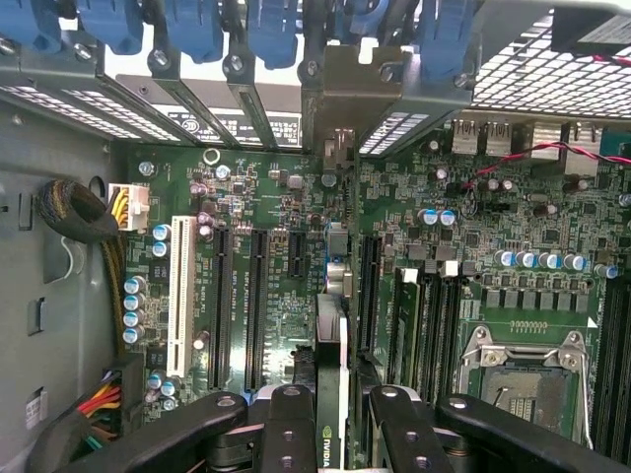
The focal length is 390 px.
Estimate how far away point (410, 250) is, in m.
0.22
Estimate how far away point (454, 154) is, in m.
0.21
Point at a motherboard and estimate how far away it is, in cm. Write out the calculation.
Location: (478, 273)
Edges: (127, 267), (606, 292)
Span in pixels = √((606 − 127)² + (292 − 267)²) = 480 px
True span ≈ 27.4 cm
Depth = focal length × true span ÷ span in pixels = 390 × 27.4 ÷ 480 = 22.3 cm
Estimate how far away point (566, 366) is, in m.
0.22
